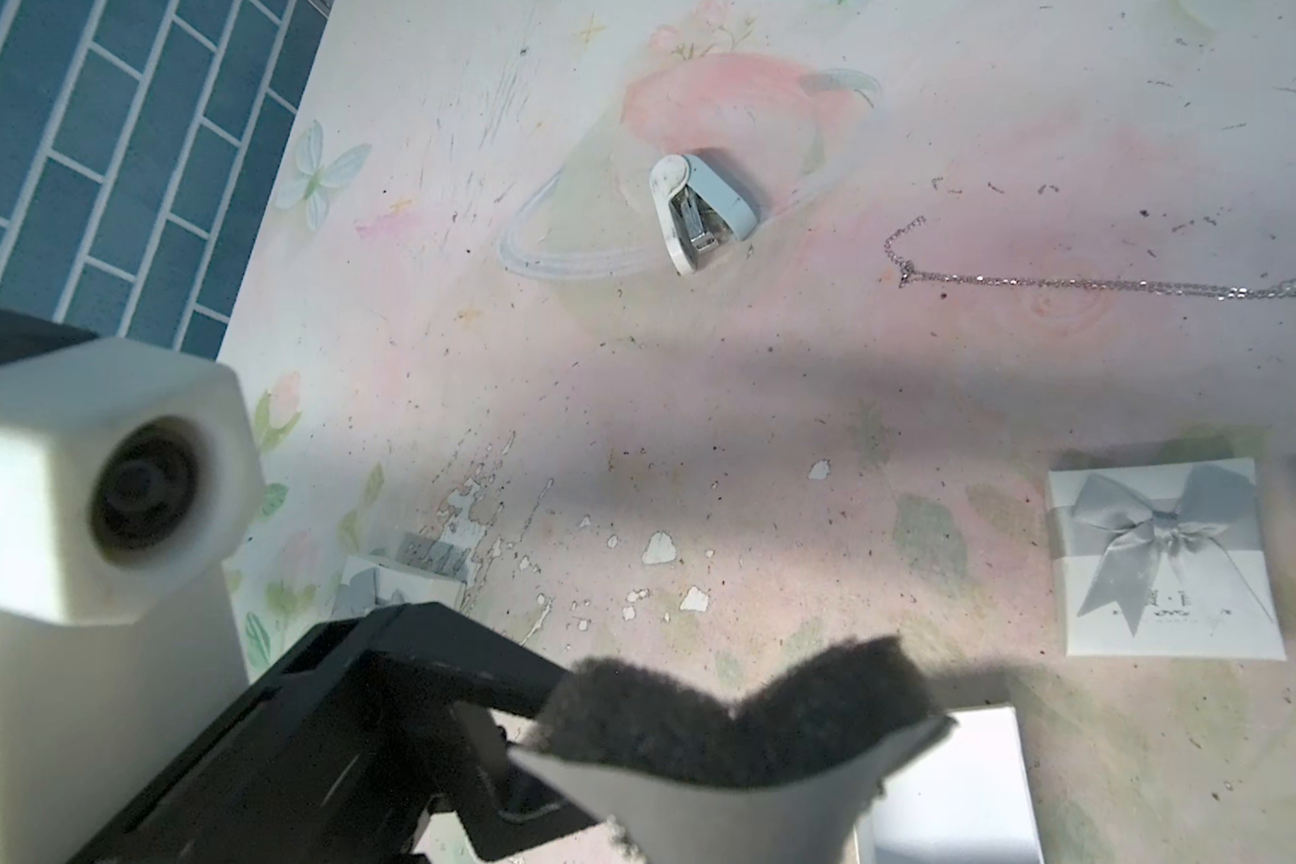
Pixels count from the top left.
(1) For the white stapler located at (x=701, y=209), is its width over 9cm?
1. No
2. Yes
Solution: 1.
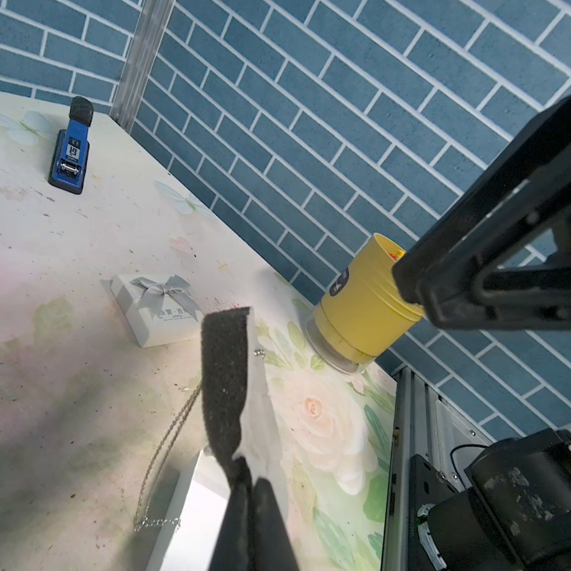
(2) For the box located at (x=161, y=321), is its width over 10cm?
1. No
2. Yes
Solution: 1.
